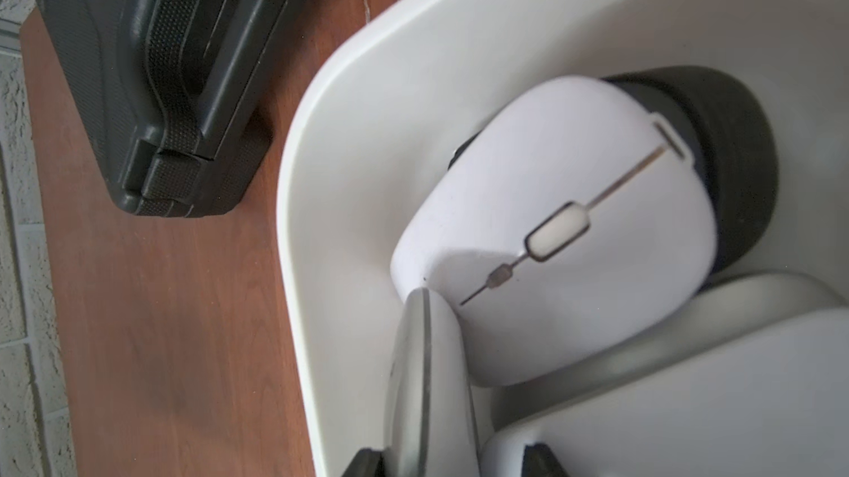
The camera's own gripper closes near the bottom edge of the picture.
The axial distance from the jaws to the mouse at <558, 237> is 0.016 m.
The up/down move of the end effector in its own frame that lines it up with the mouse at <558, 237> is 0.053 m up.
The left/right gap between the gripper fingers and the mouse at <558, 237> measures 0.023 m right.
